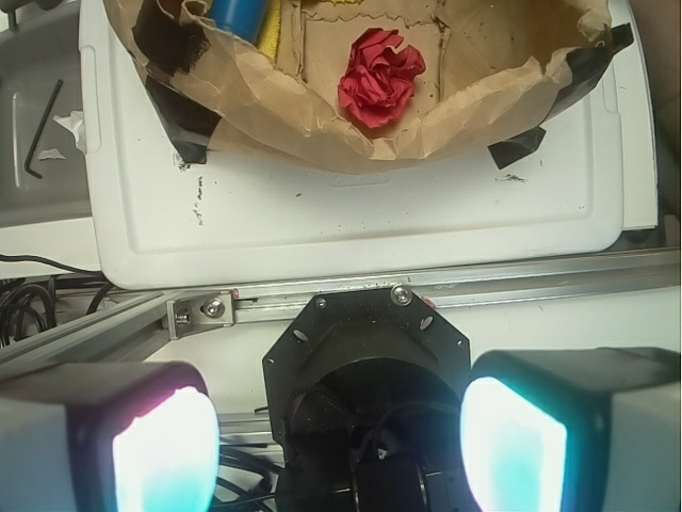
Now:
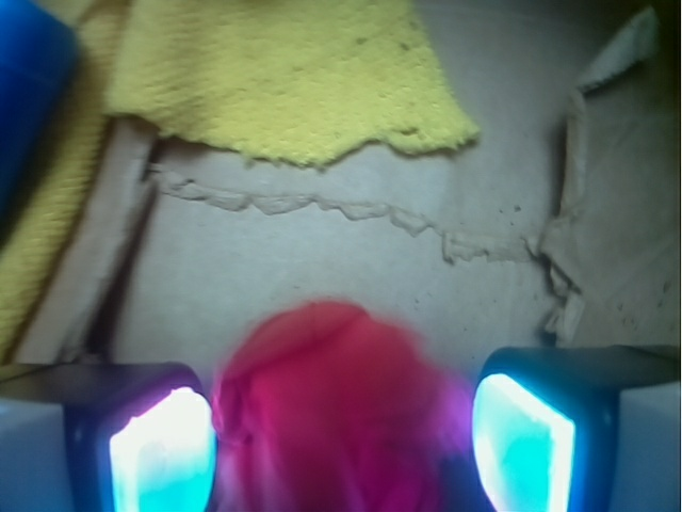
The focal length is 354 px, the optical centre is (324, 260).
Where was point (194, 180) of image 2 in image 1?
[317, 13]
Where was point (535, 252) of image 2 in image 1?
[434, 18]
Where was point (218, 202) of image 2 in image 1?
[327, 19]
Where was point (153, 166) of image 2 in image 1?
[302, 10]
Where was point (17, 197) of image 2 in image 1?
[260, 25]
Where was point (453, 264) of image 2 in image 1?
[408, 28]
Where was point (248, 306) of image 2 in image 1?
[344, 53]
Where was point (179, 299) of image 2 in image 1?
[321, 54]
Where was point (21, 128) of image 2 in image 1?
out of view
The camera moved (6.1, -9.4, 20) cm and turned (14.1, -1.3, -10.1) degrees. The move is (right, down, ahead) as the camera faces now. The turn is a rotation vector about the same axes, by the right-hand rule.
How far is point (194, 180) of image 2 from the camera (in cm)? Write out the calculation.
In image 1: (317, 13)
Lens distortion: too large to triangulate
Estimated depth: about 9.2 cm
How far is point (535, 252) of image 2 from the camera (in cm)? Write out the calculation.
In image 1: (434, 18)
Lens distortion: too large to triangulate
Estimated depth: about 8.3 cm
